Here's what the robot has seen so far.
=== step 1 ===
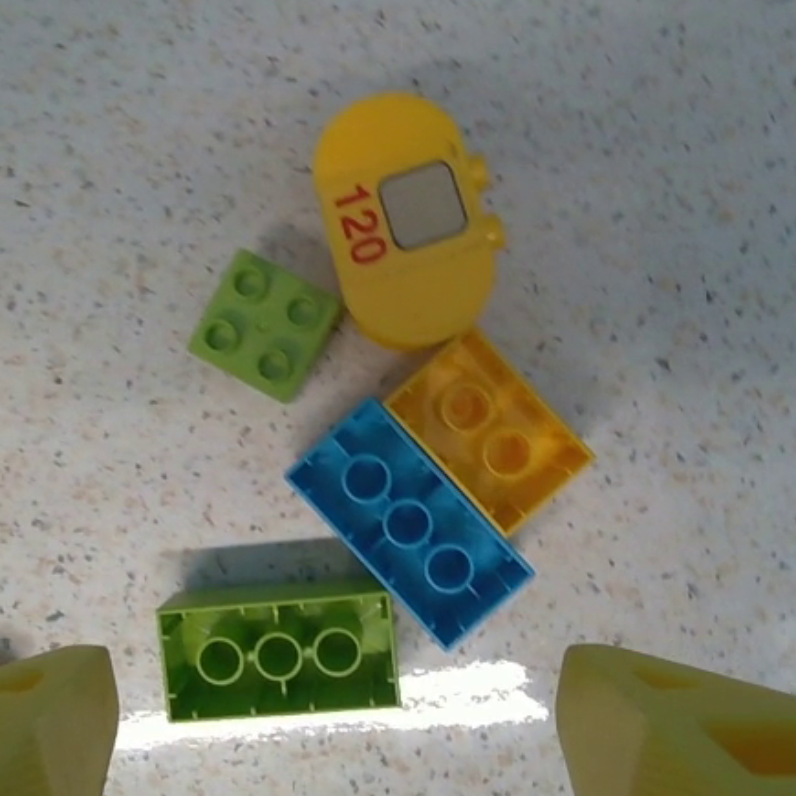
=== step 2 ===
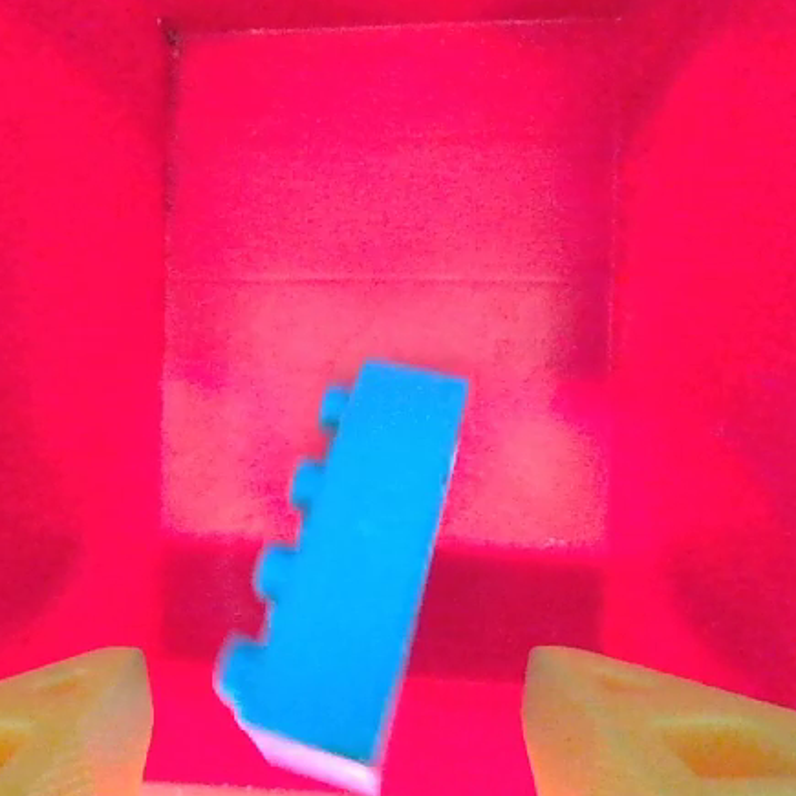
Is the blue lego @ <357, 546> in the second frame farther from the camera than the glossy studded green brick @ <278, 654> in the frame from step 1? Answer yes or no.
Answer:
no
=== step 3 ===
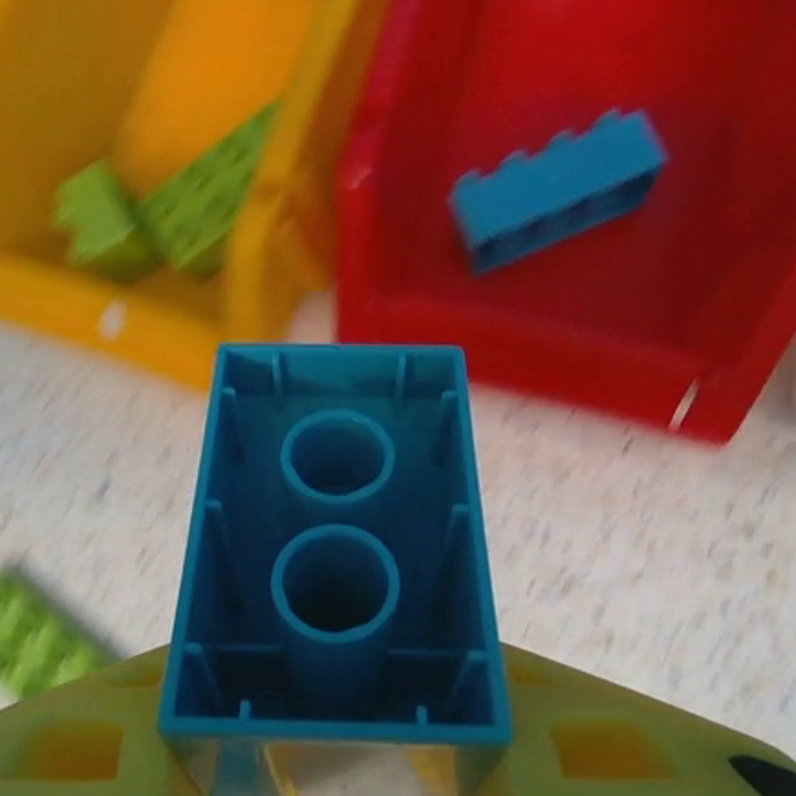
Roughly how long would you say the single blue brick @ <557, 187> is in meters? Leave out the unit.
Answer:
0.066
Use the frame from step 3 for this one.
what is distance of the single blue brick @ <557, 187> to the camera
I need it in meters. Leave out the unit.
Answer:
0.221
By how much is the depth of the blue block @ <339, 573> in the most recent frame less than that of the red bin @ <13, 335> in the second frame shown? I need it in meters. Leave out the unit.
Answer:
0.024
